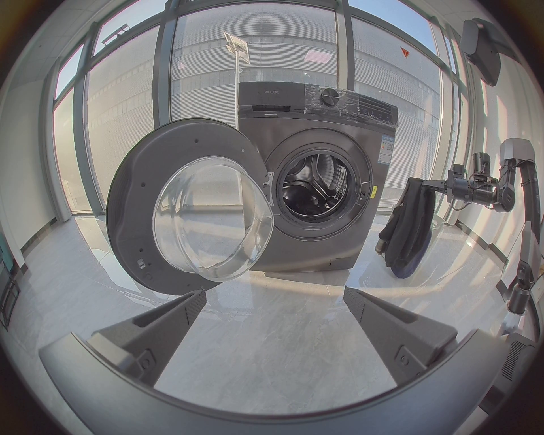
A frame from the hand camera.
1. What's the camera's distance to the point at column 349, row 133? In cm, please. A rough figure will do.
42 cm
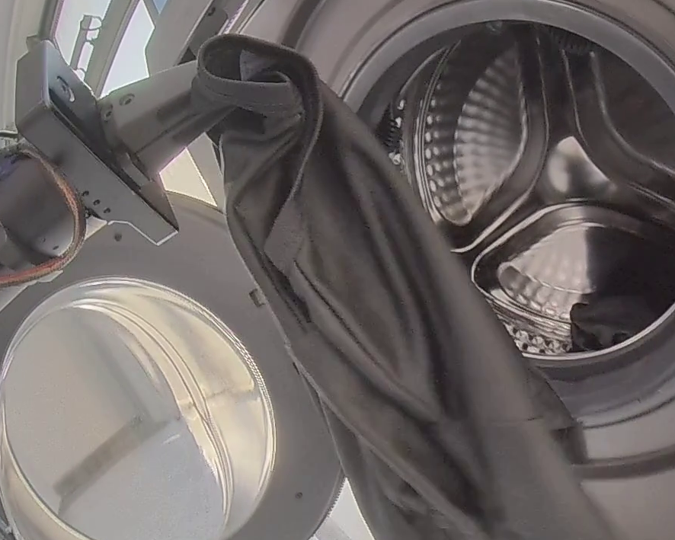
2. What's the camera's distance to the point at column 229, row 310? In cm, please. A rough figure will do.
37 cm
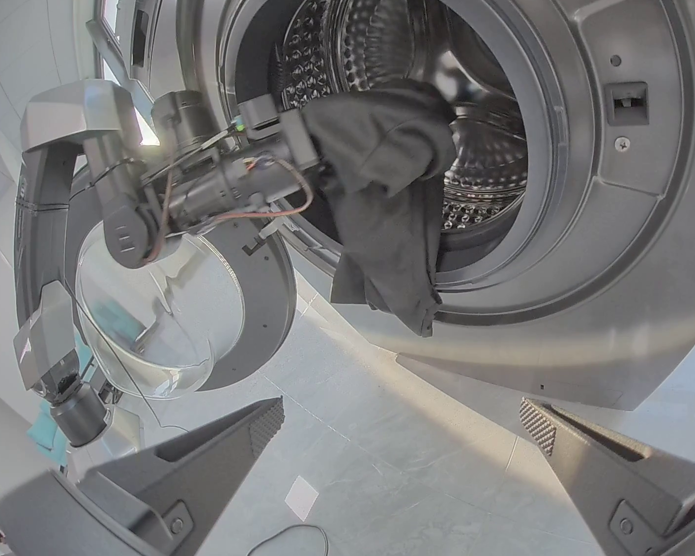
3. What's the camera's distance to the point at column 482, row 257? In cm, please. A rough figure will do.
21 cm
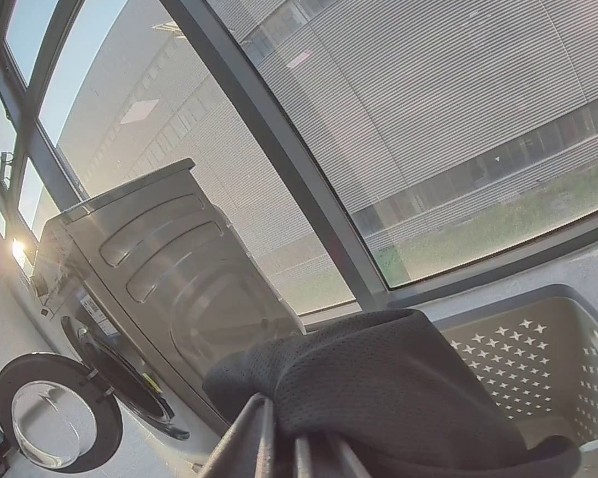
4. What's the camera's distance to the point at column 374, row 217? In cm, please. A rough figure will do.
103 cm
